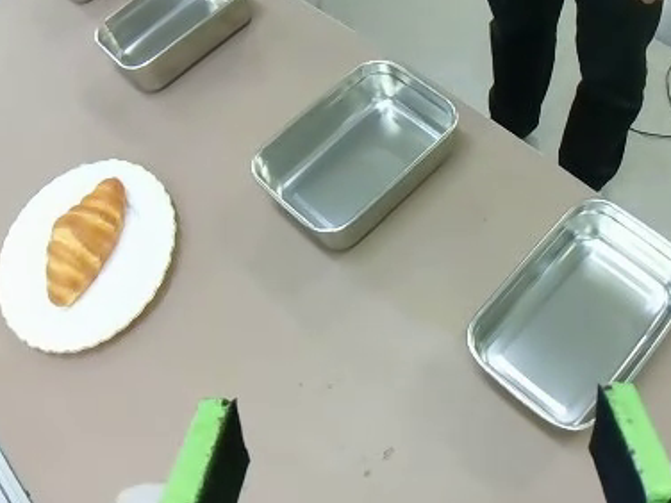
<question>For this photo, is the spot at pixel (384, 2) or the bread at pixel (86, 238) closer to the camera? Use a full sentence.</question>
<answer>Of the spot at pixel (384, 2) and the bread at pixel (86, 238), the one in front from the camera's view is the bread at pixel (86, 238).</answer>
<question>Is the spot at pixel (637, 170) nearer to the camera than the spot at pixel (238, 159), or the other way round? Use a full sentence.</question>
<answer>Between the spot at pixel (238, 159) and the spot at pixel (637, 170), the lens is nearest to the spot at pixel (238, 159).</answer>
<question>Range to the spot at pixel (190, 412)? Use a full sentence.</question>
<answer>In camera coordinates, the spot at pixel (190, 412) has a depth of 56.7 cm.</answer>
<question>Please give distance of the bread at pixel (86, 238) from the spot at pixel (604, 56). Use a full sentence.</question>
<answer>The bread at pixel (86, 238) and the spot at pixel (604, 56) sit about 93.2 cm from each other.</answer>
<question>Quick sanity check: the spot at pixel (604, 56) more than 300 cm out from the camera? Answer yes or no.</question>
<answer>No.</answer>
